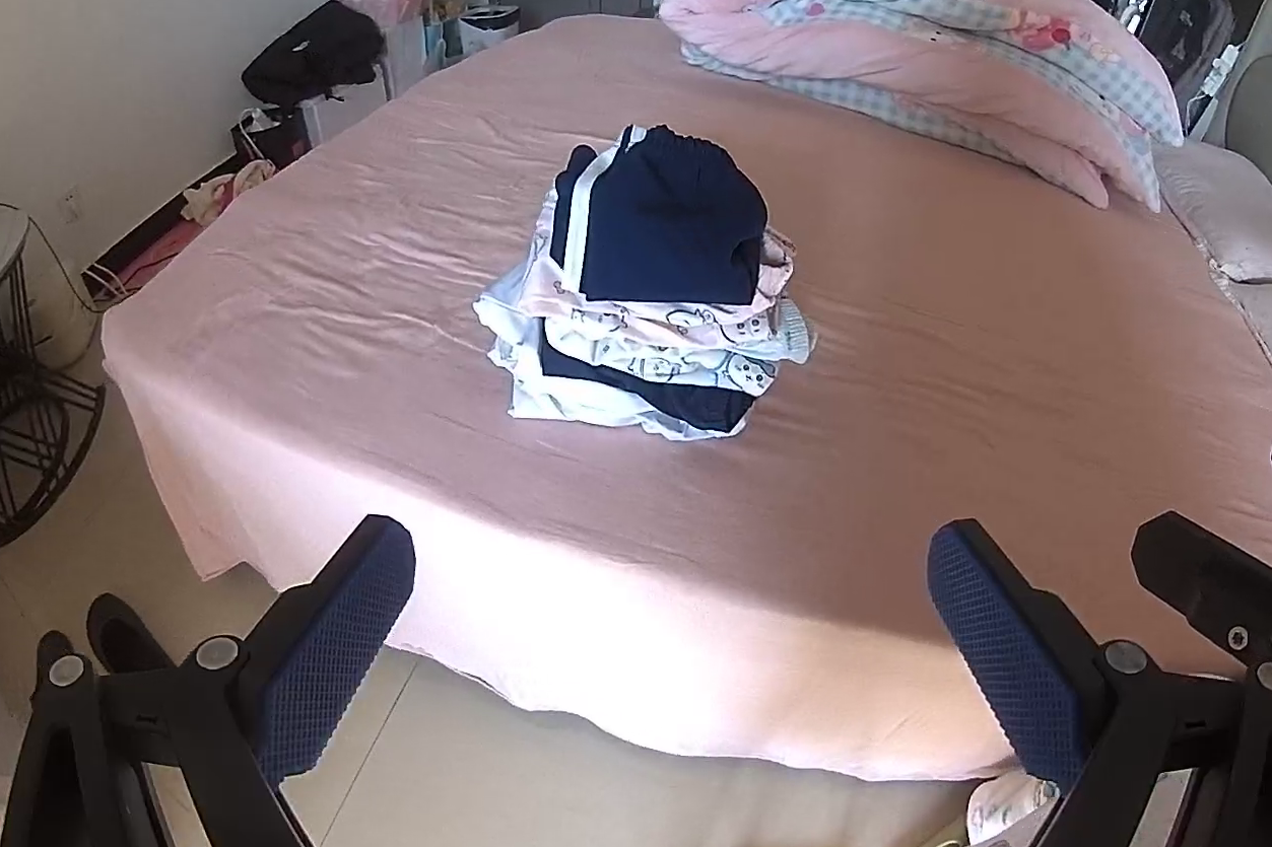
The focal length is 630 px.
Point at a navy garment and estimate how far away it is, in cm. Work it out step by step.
Position in the image: (674, 219)
Opposite edges: (589, 209), (766, 227)
Size in pixels = sqrt((766 - 589)^2 + (227 - 209)^2) = 178 px
Physical size: about 10.5 cm
Distance = focal length * physical size / size in pixels = 630 * 10.5 / 178 = 37.2 cm
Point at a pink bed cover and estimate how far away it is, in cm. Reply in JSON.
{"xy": [1029, 361], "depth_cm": 55.5}
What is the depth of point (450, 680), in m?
0.688
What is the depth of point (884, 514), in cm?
41.9
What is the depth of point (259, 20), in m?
1.611
